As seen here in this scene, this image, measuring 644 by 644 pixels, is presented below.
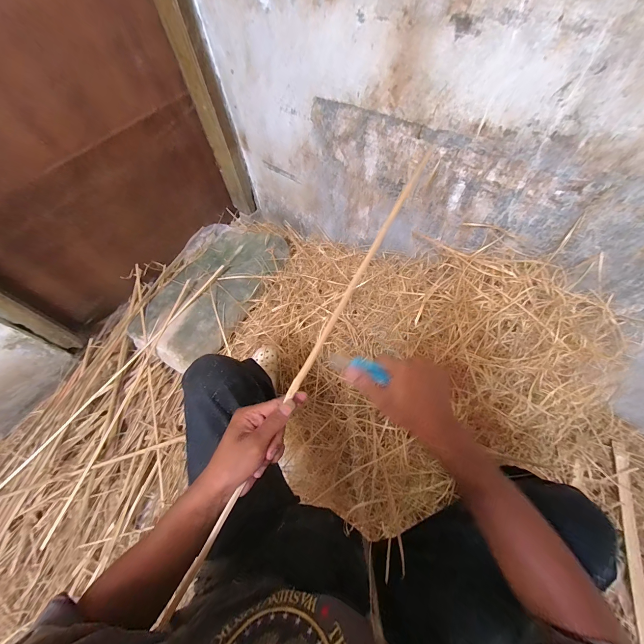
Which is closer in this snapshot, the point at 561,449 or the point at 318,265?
the point at 561,449

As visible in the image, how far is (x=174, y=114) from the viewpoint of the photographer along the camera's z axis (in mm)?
977

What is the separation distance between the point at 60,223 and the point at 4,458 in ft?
2.466

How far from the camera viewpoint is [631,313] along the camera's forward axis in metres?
0.610

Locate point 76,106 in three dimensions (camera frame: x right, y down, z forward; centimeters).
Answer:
(-71.5, -63.0, 85.3)

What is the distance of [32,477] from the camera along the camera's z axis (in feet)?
2.737

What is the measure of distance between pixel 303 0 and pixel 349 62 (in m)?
0.147

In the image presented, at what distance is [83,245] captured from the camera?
100.2 centimetres

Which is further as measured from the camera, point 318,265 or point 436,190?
point 318,265

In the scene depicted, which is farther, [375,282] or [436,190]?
[375,282]

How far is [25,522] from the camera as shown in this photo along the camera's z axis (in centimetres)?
79.2

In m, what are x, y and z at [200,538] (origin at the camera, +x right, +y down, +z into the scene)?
(-0.135, 0.240, 0.327)

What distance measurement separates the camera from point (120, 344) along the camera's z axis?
1.025 metres

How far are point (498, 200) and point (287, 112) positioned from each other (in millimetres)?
624

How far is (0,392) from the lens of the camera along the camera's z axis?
89.7 centimetres

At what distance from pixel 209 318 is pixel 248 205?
603 millimetres

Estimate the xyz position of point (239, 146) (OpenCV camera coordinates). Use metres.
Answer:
(-0.308, -0.656, 1.093)

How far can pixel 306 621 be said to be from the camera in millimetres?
356

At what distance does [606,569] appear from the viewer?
33.3 centimetres

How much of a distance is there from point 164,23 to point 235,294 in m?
0.772

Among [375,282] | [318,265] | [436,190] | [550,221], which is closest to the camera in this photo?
[550,221]

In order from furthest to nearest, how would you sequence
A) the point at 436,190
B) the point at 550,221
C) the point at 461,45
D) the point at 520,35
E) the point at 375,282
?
1. the point at 375,282
2. the point at 436,190
3. the point at 550,221
4. the point at 461,45
5. the point at 520,35

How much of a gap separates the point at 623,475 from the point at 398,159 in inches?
37.54
